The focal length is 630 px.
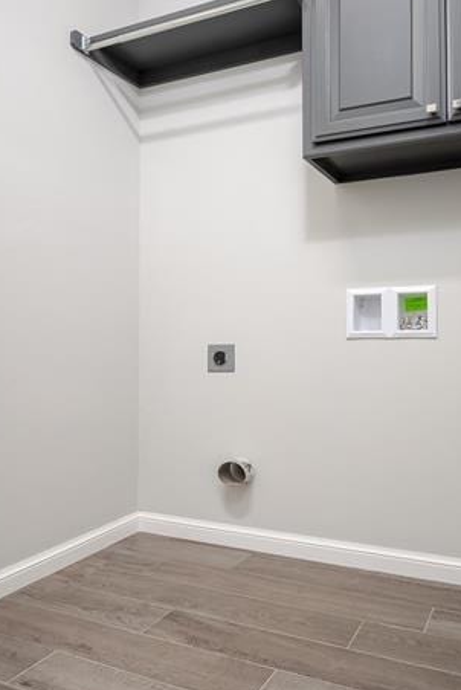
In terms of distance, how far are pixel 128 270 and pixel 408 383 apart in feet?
4.08

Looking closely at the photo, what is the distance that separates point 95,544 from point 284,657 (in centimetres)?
103

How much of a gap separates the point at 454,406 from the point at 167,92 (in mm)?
1738

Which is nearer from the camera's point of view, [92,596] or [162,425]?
[92,596]

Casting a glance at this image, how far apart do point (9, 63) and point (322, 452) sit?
1.74 metres

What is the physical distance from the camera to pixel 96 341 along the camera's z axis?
2483mm

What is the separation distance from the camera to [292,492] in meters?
2.41

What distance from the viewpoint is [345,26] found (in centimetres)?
189

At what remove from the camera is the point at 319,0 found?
192cm

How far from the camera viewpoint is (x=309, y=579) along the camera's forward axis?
2193mm

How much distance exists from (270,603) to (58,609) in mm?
642

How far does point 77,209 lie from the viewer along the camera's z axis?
236 cm

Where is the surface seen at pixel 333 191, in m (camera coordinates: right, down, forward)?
(0.39, -0.58, 2.29)

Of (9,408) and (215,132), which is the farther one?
(215,132)

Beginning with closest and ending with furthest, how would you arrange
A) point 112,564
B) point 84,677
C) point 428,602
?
point 84,677
point 428,602
point 112,564

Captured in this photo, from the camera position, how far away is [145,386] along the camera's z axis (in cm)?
273

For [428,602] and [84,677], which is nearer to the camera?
[84,677]

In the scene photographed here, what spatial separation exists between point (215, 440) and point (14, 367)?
2.84 feet

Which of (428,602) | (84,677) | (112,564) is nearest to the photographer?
(84,677)

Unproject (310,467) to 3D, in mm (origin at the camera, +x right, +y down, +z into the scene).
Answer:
(301, 452, 2373)

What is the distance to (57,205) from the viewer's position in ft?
7.43

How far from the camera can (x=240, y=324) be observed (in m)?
2.50

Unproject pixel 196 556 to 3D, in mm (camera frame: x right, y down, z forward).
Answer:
(-127, 787, 2434)
